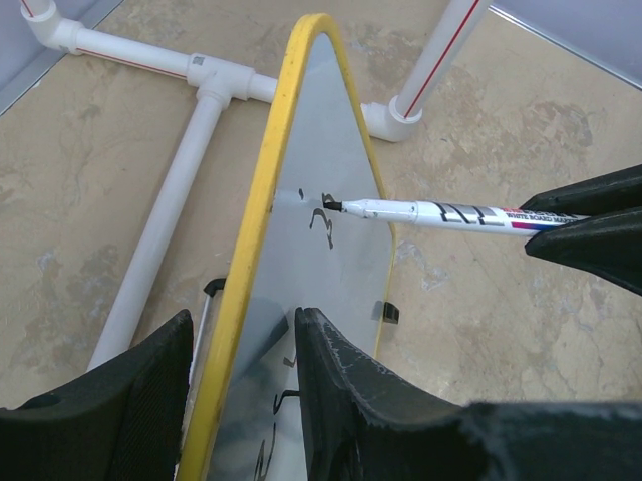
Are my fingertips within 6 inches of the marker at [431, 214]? Yep.
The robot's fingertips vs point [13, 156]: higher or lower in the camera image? Lower.
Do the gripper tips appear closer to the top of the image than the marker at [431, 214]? Nope.
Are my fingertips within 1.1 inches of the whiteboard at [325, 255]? Nope.
